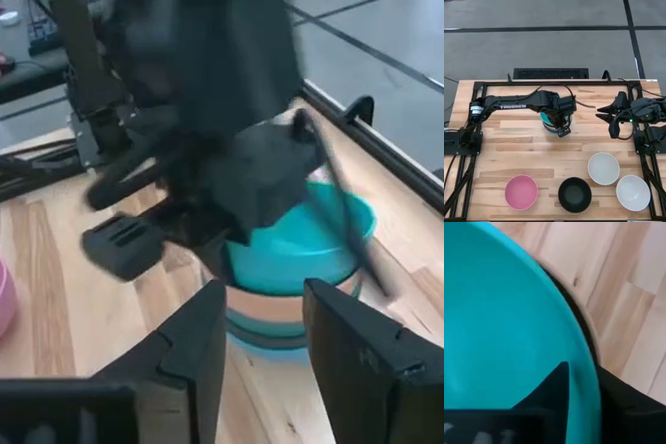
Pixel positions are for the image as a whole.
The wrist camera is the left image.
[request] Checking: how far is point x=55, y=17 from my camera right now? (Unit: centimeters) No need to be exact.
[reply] 48 centimeters
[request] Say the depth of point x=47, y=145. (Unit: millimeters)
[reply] 774 millimeters
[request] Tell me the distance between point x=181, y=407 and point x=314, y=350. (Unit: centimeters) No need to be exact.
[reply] 5 centimeters
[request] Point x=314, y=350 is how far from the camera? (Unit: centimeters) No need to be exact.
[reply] 9 centimeters
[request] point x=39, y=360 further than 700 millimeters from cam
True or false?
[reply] false
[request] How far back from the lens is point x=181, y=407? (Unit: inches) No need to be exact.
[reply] 2 inches
